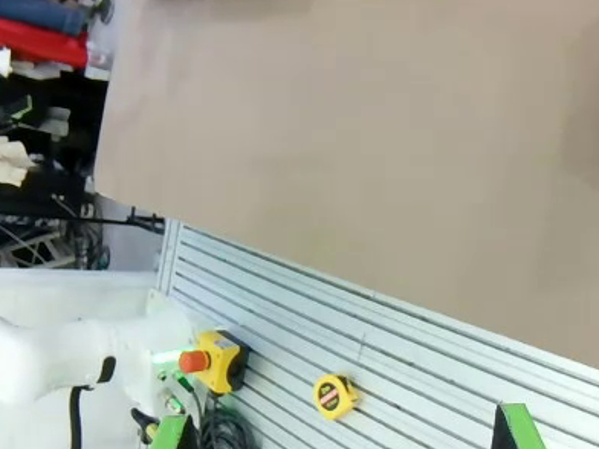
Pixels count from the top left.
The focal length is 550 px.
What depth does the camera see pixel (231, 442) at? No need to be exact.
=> 87 cm
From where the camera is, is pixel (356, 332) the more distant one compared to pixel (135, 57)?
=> nope
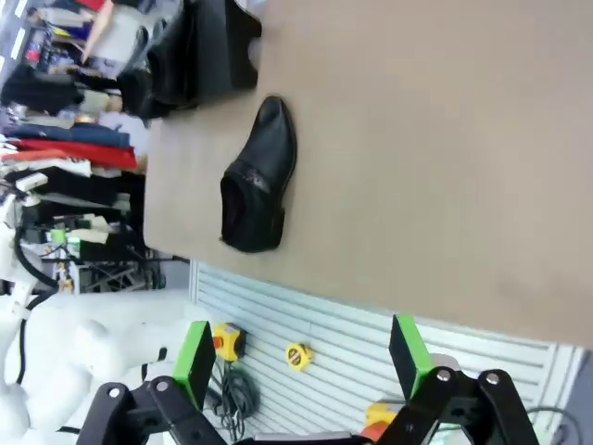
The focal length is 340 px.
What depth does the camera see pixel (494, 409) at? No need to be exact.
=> 8 cm
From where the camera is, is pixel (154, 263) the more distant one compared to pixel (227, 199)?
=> yep
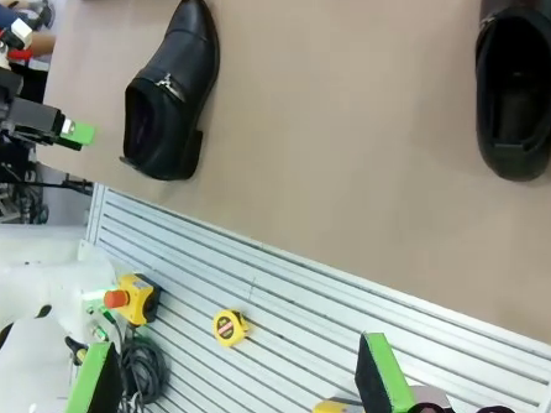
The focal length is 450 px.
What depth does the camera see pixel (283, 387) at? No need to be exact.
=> 68 cm
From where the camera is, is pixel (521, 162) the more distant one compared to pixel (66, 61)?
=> nope
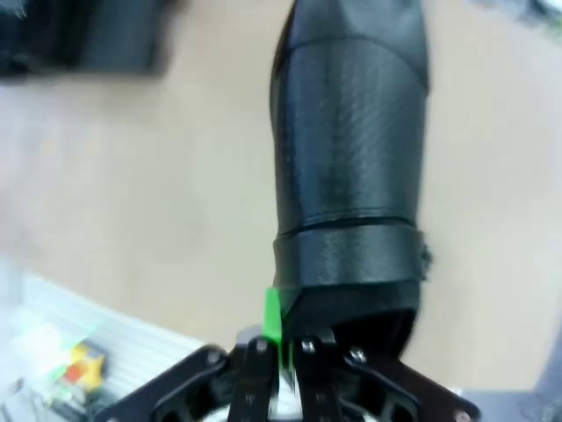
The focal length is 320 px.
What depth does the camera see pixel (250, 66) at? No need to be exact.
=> 40 cm
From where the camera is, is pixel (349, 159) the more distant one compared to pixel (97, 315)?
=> nope
